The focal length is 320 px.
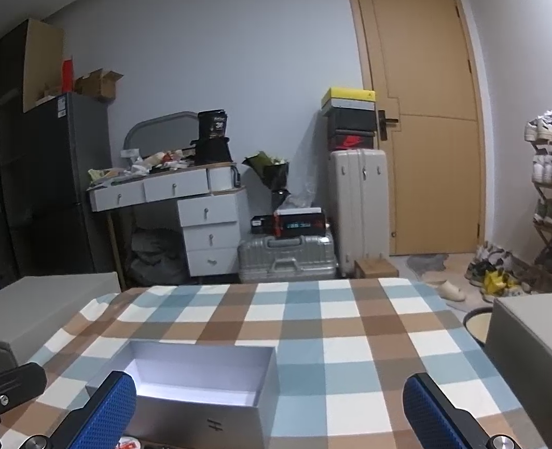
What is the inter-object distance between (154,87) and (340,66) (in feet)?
4.29

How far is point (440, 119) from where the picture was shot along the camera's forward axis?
1.98 metres

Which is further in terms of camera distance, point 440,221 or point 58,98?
point 440,221

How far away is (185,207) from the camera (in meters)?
1.76

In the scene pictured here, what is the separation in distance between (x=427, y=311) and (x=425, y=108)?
196.8 cm

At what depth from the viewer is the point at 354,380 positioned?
329 millimetres

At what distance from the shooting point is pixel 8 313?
48.7 cm

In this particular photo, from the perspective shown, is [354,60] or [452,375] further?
[354,60]

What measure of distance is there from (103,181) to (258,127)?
1.06 m

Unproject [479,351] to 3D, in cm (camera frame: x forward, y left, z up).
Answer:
(34.3, -27.6, -15.8)

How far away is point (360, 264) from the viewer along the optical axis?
1545 millimetres

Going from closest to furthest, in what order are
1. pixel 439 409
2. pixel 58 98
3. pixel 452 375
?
pixel 439 409
pixel 452 375
pixel 58 98

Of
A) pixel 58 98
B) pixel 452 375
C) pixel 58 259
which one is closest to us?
pixel 452 375

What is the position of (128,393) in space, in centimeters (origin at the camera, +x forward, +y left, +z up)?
(9.2, 5.2, -5.7)

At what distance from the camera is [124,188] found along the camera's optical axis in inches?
69.24

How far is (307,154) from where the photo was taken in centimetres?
211.4

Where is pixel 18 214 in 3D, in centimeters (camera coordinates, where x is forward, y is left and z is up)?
(187.6, 195.2, 17.9)

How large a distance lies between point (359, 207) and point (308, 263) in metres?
0.42

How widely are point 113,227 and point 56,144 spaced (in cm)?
71.1

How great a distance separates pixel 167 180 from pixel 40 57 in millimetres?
1725

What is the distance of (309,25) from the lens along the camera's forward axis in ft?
6.37

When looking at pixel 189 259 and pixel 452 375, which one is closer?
pixel 452 375

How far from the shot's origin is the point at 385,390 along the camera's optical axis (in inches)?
11.90
